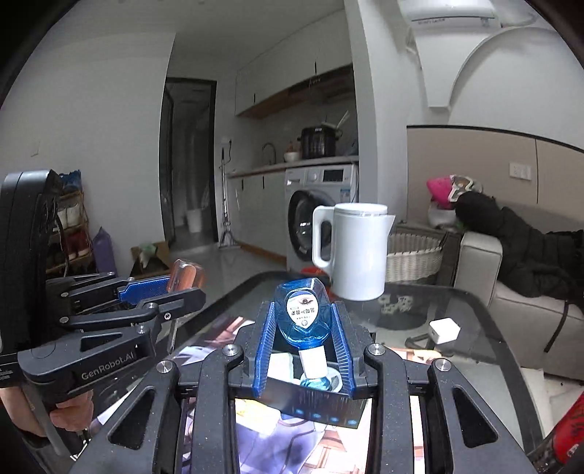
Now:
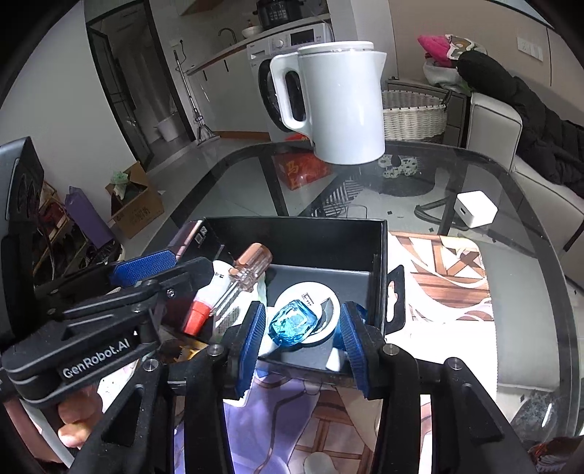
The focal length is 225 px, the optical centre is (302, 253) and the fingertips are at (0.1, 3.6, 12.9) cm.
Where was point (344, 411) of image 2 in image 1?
[341, 443]
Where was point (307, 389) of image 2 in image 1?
[315, 429]
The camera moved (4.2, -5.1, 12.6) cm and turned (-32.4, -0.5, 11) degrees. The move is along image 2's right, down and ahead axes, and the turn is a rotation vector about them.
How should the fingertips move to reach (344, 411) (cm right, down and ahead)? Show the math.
Same point in image 1: (341, 443)
Lens distortion: too large to triangulate
Depth ≈ 14.3 cm
Right of the camera ≈ 3.4 cm
Down from the camera ≈ 12.5 cm
Offset = (right, down, depth) - fingertips = (3.4, 12.5, 14.3) - (0.1, 3.6, 12.9) = (3.3, 8.9, 1.4) cm
Between the fingers? no
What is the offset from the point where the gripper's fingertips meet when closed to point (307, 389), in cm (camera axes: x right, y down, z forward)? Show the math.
Same point in image 1: (315, 429)
Lens distortion: too large to triangulate
Depth ≈ 16.1 cm
Right of the camera ≈ 0.4 cm
Down from the camera ≈ 11.3 cm
Offset = (right, down, depth) - fingertips = (0.4, 11.3, 16.1) - (0.1, 3.6, 12.9) = (0.3, 7.7, 3.2) cm
Between the fingers? no
